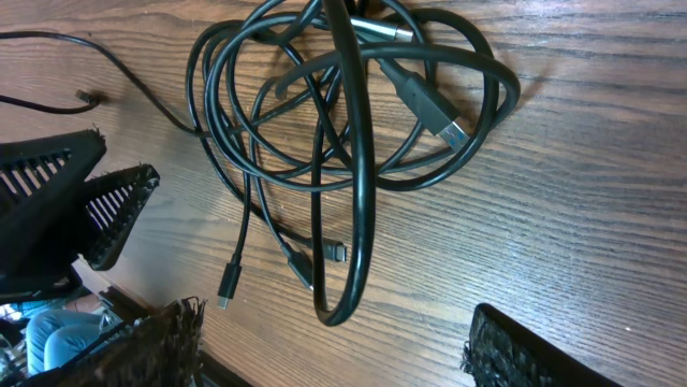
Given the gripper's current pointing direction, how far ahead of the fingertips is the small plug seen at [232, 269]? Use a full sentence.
The forward offset of the small plug seen at [232, 269] from the gripper's fingertips along the gripper's pointing direction is 15.5 centimetres.
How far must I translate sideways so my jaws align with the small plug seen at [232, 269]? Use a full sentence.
With respect to the gripper tips, the lateral displacement of the small plug seen at [232, 269] is 8.8 centimetres left.
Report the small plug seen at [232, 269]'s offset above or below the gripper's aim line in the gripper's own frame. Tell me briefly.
It's 10.1 centimetres down in the gripper's frame.
